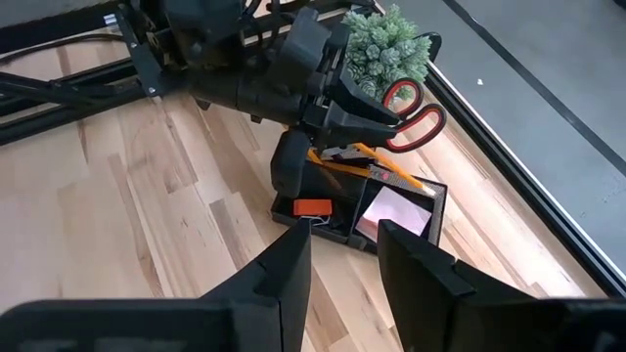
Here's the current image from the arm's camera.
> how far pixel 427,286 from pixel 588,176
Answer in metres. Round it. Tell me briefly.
The estimated distance from pixel 588,176 to pixel 427,286 is 1.97 m.
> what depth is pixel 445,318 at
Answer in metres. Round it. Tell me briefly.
Measured from the camera, pixel 445,318 is 0.06 m away.
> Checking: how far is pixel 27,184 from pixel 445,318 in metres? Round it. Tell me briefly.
From pixel 27,184 to pixel 445,318 it is 0.56 m.
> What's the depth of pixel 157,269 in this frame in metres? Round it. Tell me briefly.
The image puts pixel 157,269 at a depth of 0.39 m.
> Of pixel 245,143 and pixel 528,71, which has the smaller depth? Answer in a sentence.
Between pixel 245,143 and pixel 528,71, the one that comes first in depth is pixel 245,143.
